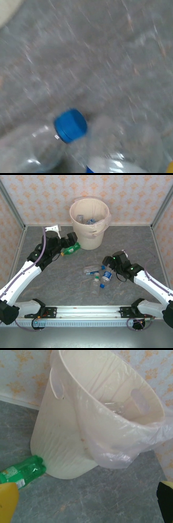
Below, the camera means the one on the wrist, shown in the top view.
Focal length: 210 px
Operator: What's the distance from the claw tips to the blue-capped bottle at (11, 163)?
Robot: Approximately 13.5cm
